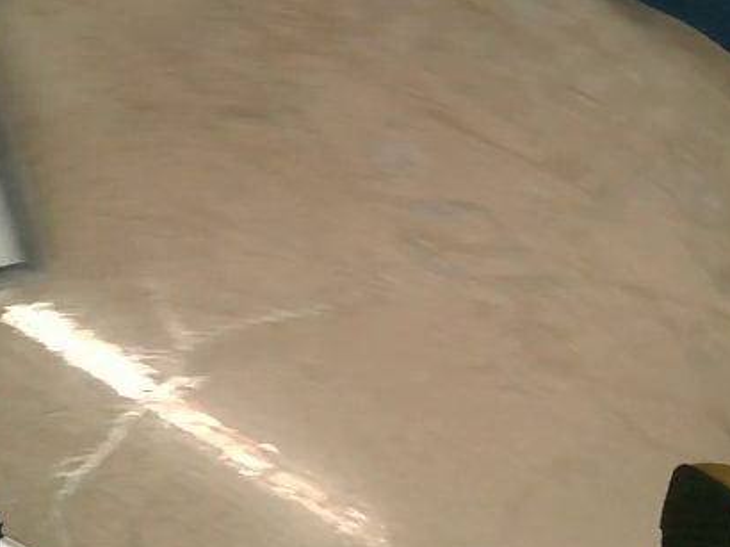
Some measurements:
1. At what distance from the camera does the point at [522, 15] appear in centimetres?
Roughly 17.5 centimeters.
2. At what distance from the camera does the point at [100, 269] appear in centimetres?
Roughly 16.5 centimeters.
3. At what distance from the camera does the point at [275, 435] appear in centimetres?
Roughly 19.0 centimeters.
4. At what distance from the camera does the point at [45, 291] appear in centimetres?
Roughly 16.3 centimeters.
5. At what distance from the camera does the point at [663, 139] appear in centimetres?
Roughly 19.5 centimeters.
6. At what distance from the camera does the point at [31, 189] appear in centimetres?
Roughly 15.6 centimeters.
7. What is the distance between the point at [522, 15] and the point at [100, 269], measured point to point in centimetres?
Roughly 12.1 centimeters.
